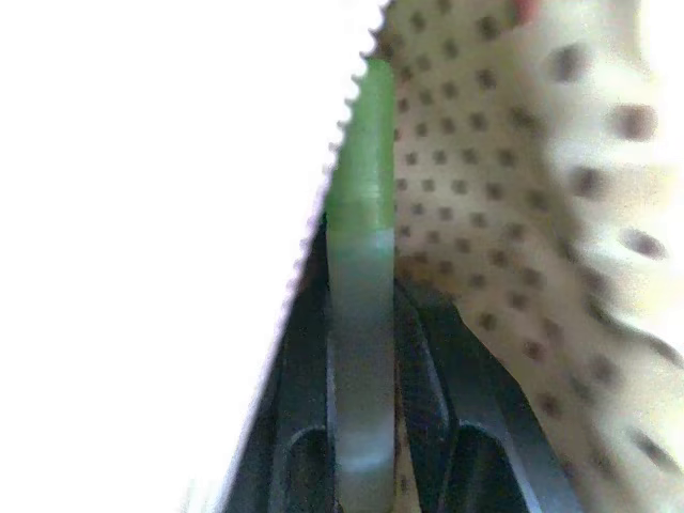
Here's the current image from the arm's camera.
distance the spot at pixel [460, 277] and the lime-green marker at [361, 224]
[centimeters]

The distance is about 2.6 cm.

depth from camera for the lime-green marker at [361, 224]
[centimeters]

Its depth is about 8.4 cm.

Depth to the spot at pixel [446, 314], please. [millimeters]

Somewhere near 75 mm.

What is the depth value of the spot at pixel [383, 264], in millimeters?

Somewhere near 87 mm.

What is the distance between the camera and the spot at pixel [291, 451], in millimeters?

Somewhere near 57 mm.

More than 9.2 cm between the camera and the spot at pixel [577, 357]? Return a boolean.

false

